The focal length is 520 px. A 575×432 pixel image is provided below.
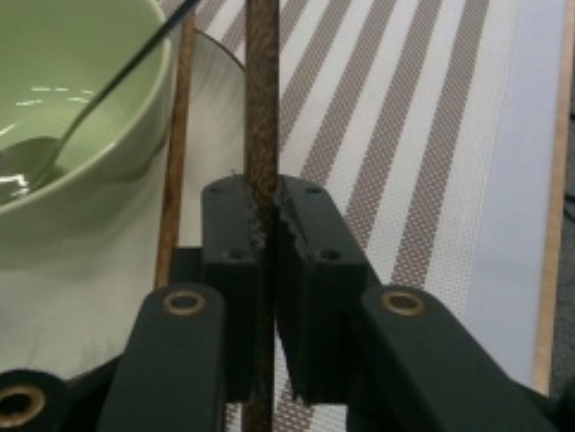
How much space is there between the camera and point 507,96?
0.245m

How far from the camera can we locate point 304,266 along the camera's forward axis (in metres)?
0.077

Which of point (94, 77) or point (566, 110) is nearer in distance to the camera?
point (94, 77)

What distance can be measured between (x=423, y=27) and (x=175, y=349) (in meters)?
0.253

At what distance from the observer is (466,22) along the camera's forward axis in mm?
273

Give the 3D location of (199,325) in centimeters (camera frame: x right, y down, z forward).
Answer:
(-1.1, 1.4, 6.5)

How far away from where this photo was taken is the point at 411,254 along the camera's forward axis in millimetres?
201

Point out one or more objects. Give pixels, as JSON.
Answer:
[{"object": "chopstick", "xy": [261, 48]}, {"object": "spoon", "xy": [72, 132]}]

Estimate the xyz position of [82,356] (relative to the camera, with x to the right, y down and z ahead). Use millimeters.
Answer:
(-68, 47, 166)

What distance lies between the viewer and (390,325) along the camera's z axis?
0.069m

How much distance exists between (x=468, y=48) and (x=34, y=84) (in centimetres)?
20.5

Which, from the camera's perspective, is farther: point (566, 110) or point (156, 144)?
point (566, 110)

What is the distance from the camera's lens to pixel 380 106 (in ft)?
0.794

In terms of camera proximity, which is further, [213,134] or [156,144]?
[213,134]

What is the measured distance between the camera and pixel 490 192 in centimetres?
21.6

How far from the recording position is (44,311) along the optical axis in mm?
178

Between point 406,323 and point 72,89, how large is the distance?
19.2 centimetres

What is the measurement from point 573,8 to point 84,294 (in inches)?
10.87
